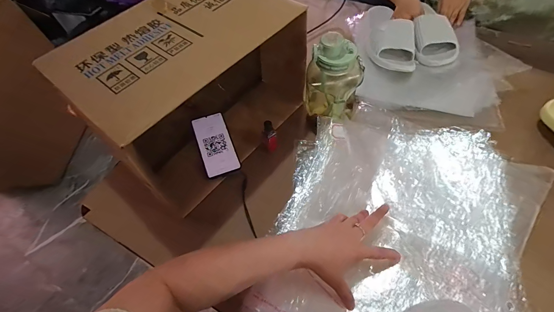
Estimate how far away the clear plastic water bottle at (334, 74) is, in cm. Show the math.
Opposite edges: (334, 31), (334, 118)
Real size parallel to the image plane: about 17.8 cm
Apparent size = 118 - 31 = 87 px
Focal length: about 280 px
Distance from the camera = focal length * real size / apparent size = 280 * 17.8 / 87 = 57.3 cm
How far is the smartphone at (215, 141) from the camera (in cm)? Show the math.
Opposite edges: (205, 116), (224, 174)
Real size parallel to the image plane: about 13.4 cm
Apparent size = sqrt((224 - 205)^2 + (174 - 116)^2) = 61 px
Distance from the camera = focal length * real size / apparent size = 280 * 13.4 / 61 = 61.5 cm
